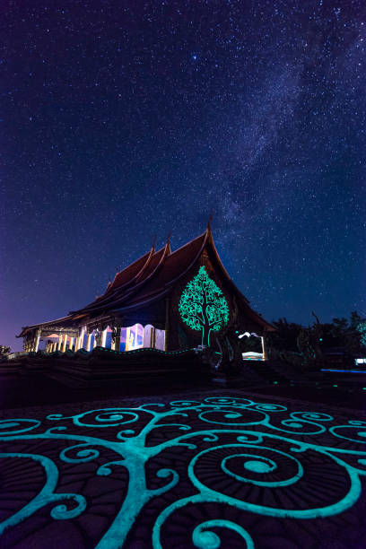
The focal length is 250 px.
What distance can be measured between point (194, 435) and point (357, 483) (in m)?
1.38

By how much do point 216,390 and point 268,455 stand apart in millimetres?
4020

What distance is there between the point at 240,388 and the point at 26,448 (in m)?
5.23

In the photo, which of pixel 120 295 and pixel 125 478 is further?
pixel 120 295

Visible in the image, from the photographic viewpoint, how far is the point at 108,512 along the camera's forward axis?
4.18 feet

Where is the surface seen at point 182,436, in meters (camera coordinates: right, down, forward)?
(0.00, 1.61, 2.45)

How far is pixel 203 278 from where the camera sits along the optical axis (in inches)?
531

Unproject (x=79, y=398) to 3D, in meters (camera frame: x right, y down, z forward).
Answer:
(-1.94, 2.33, 4.60)

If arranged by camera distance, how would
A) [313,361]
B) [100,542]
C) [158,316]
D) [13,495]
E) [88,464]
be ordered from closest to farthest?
[100,542] < [13,495] < [88,464] < [313,361] < [158,316]

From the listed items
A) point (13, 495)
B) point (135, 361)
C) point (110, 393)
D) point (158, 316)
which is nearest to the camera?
point (13, 495)

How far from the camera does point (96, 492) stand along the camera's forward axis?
1.45m

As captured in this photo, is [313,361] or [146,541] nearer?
[146,541]

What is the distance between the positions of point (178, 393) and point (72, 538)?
4459mm

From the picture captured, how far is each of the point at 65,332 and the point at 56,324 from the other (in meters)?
2.76

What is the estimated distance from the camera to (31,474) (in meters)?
1.67

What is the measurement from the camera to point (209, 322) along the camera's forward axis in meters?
12.6

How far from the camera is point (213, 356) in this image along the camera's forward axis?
8.37m

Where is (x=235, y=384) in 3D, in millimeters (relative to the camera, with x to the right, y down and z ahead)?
(1404, 2941, 6566)

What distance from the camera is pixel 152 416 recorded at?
3.24 meters

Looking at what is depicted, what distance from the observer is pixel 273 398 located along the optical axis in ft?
15.4

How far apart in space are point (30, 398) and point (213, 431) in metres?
3.79

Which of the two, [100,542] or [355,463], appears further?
[355,463]

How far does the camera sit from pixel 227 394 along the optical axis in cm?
525
